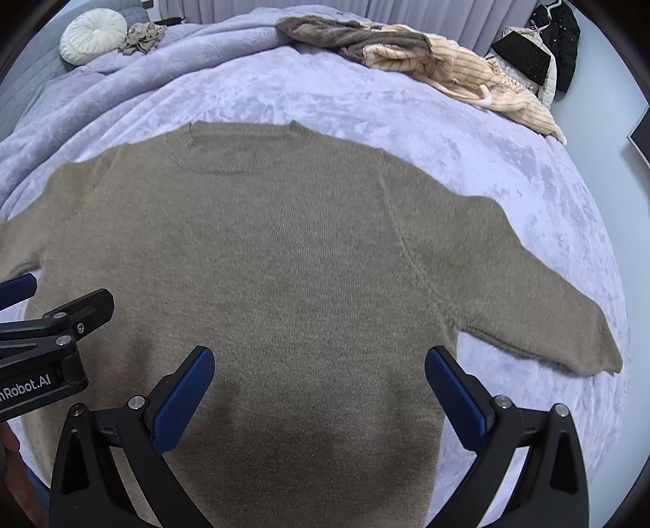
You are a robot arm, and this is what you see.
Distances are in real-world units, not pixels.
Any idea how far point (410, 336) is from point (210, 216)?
7.1 inches
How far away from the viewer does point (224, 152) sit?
8.8 inches
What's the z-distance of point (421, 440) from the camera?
5.1 inches
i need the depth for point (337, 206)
8.0 inches
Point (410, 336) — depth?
6.2 inches
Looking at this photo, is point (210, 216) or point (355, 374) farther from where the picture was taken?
Point (210, 216)
